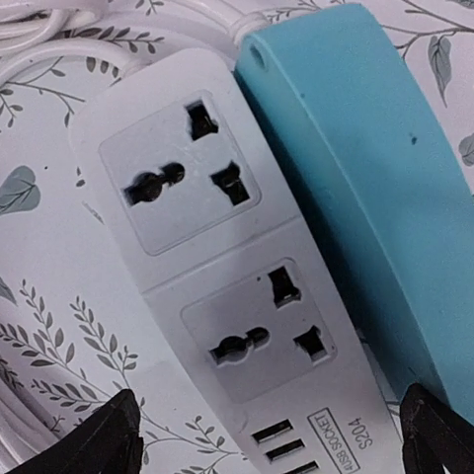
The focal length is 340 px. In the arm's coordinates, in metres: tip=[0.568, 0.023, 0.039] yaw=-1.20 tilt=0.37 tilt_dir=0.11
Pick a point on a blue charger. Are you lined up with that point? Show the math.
Blue charger: pixel (354, 130)
Spot straight below the gripper: (270, 408)
Offset right in the picture ≈ 0.017 m
Offset up in the picture ≈ 0.077 m
Picture right, in the arm's axes = (cos(yaw), sin(yaw)) = (cos(-1.20), sin(-1.20)) = (0.362, -0.932)
Picture up, in the arm's axes = (-sin(yaw), cos(yaw)) = (0.932, 0.362)
Move = offset right × picture right + offset up × picture up = 0.017 × (0.362, -0.932) + 0.077 × (0.932, 0.362) = (0.078, 0.012) m
Goal = tip + move = (0.568, 0.023) + (0.078, 0.012) = (0.646, 0.035) m
Distance to move = √(0.078² + 0.012²) = 0.079 m
Lined up (within 0.02 m)? 0.079 ≥ 0.02, so no
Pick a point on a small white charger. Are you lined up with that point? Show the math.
Small white charger: pixel (206, 222)
Spot straight below the gripper: (270, 408)
Offset right in the picture ≈ -0.015 m
Offset up in the picture ≈ 0.057 m
Picture right, in the arm's axes = (cos(yaw), sin(yaw)) = (cos(-1.20), sin(-1.20)) = (0.362, -0.932)
Picture up, in the arm's axes = (-sin(yaw), cos(yaw)) = (0.932, 0.362)
Move = offset right × picture right + offset up × picture up = -0.015 × (0.362, -0.932) + 0.057 × (0.932, 0.362) = (0.048, 0.035) m
Goal = tip + move = (0.568, 0.023) + (0.048, 0.035) = (0.616, 0.058) m
Distance to move = √(0.048² + 0.035²) = 0.059 m
Lined up (within 0.02 m)? 0.059 ≥ 0.02, so no
